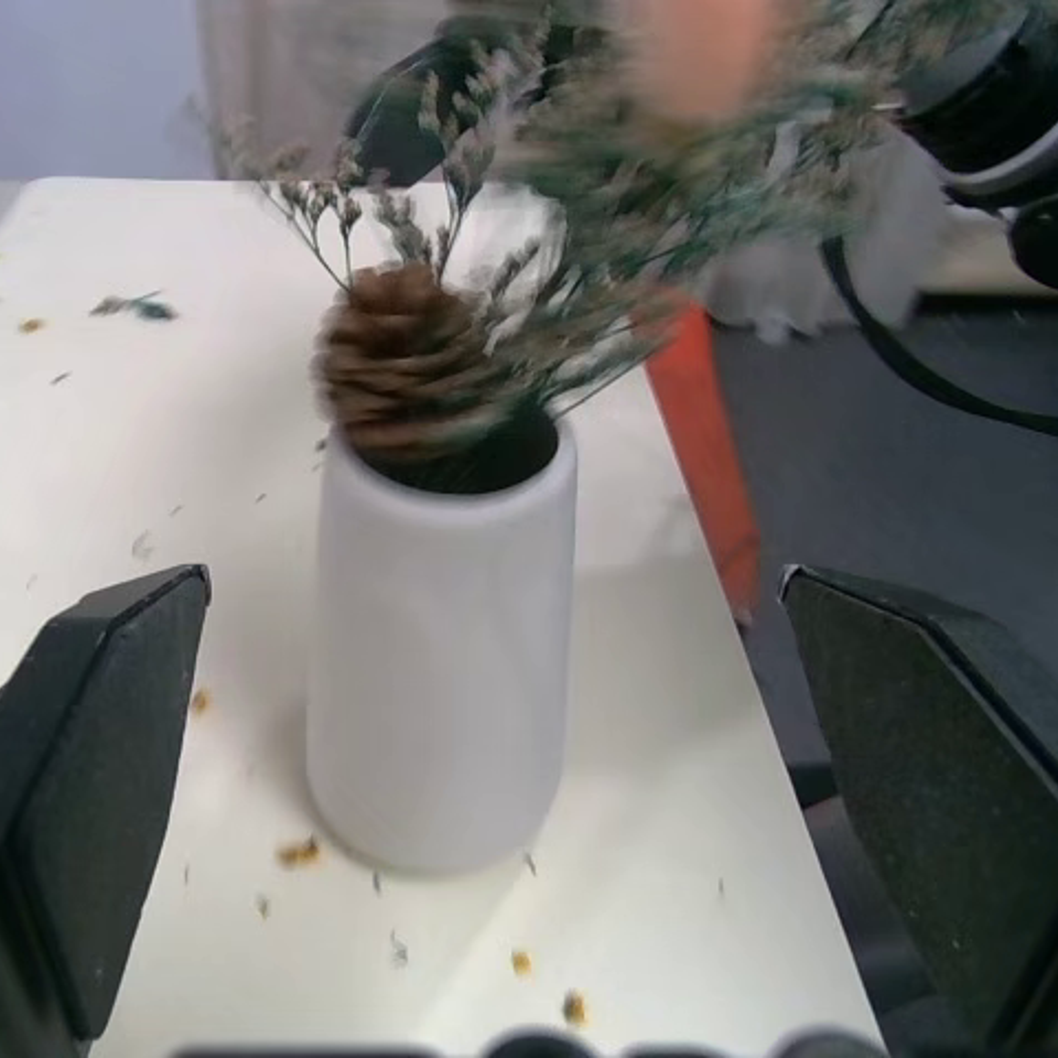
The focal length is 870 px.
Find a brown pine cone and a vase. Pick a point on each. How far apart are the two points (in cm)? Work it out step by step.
Brown pine cone: at (411, 380), depth: about 16.6 cm
Vase: at (439, 666), depth: about 19.6 cm
Gap across the image: about 6.0 cm
Depth gap = 19.6 - 16.6 = 3.0 cm
Straight-line distance = sqrt(gap across the image^2 + depth gap^2) = sqrt(6.0^2 + 3.0^2) = 6.7 cm
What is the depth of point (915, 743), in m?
0.078
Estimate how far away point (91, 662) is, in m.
0.072
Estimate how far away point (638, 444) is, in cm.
40.1
